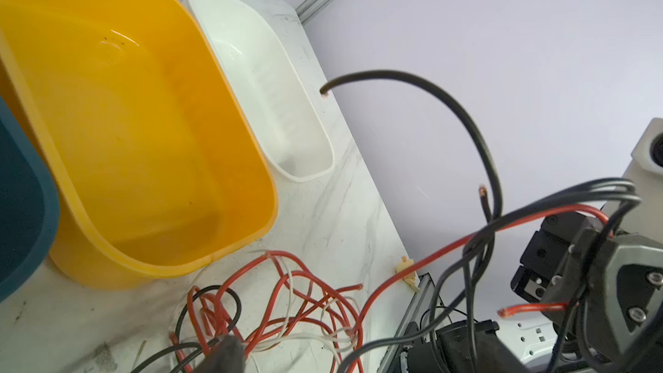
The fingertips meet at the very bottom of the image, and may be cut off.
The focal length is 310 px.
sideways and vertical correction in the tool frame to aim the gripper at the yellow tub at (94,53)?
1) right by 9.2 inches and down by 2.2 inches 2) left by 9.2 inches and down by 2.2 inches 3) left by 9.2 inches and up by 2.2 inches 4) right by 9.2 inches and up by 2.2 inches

3

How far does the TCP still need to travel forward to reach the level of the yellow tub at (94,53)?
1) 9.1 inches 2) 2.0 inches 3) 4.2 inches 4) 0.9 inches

1

